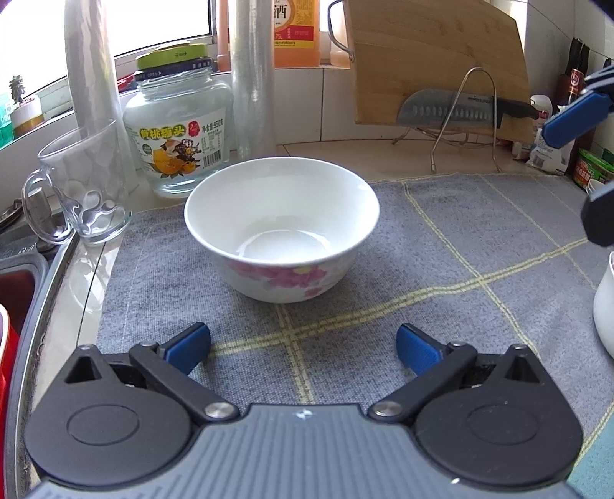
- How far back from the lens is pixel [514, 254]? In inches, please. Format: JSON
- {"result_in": 8.2}
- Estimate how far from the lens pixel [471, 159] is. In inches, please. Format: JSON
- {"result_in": 14.7}
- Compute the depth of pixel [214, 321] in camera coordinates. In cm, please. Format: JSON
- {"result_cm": 15.7}
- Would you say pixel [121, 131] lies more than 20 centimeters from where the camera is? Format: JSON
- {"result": true}
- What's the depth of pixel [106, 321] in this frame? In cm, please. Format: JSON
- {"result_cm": 15.1}
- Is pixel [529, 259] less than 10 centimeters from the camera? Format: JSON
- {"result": false}
